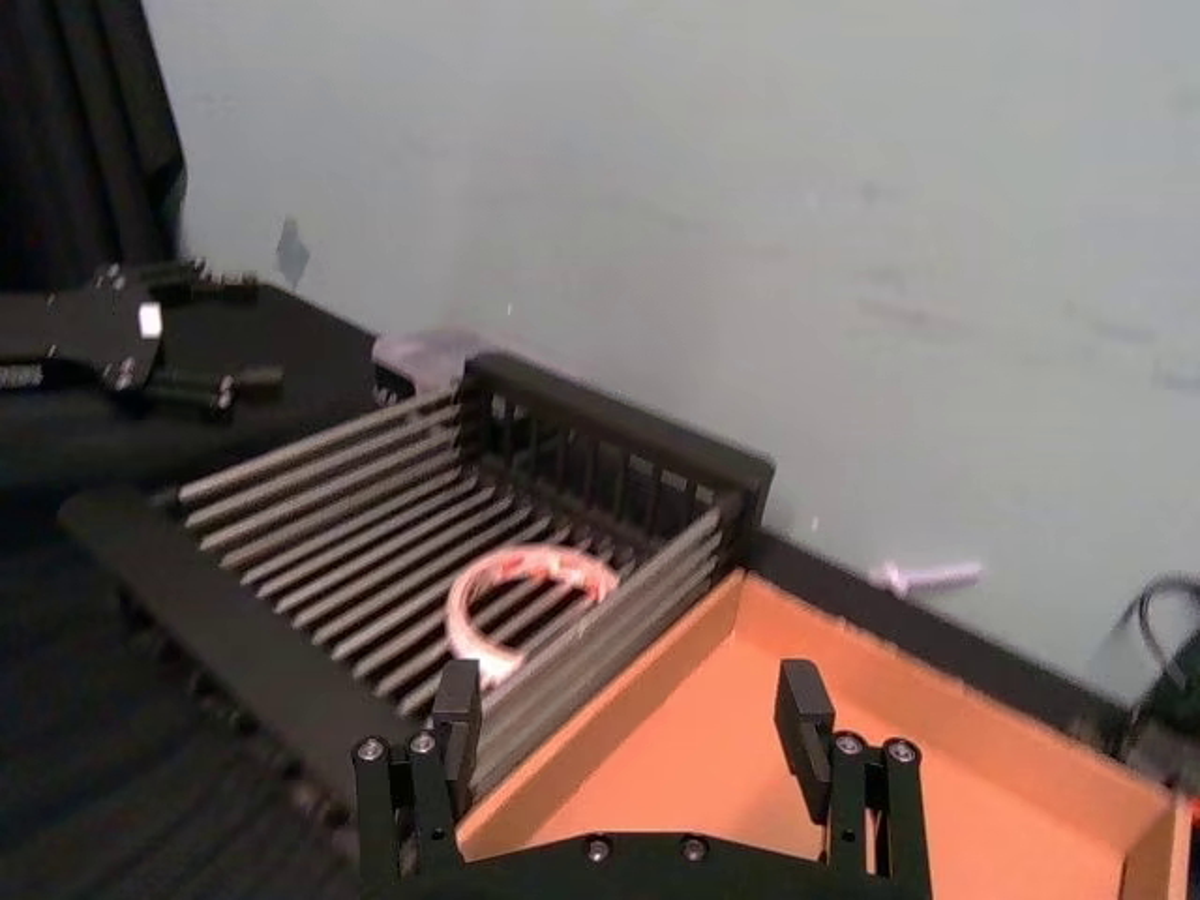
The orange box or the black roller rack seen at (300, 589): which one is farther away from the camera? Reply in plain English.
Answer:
The black roller rack is the farther one.
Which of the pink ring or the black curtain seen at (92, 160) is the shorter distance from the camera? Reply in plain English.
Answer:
The pink ring is the nearer one.
